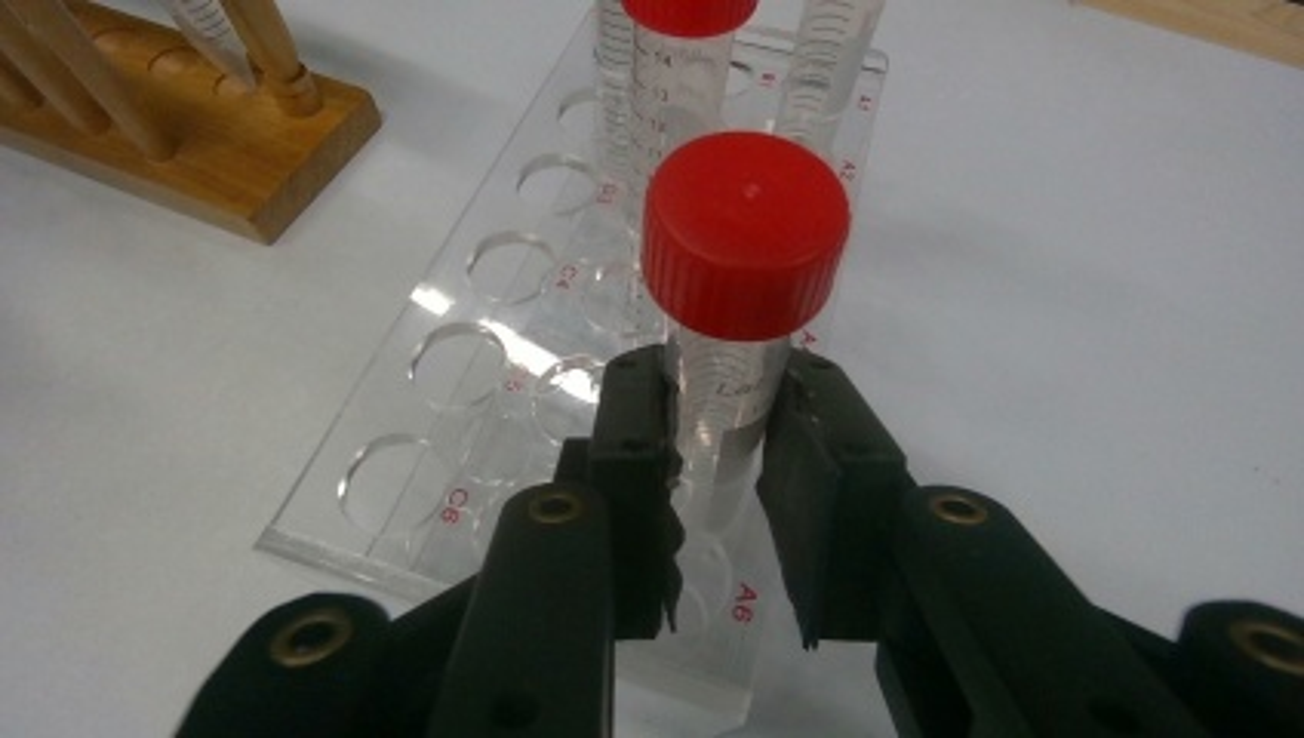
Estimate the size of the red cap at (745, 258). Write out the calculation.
Physical size ≈ 1.8 cm
Endpoints: (745, 133), (745, 339)
Size in pixels = 339 − 133 = 206 px
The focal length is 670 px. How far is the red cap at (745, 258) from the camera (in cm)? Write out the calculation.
Distance from the camera = focal length × physical size / size in pixels = 670 × 1.8 / 206 = 5.9 cm
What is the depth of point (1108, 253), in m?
0.230
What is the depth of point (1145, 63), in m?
0.282
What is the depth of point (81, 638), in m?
0.161
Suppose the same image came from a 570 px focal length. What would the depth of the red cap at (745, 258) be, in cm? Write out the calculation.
Distance from the camera = focal length × physical size / size in pixels = 570 × 1.8 / 206 = 5.0 cm
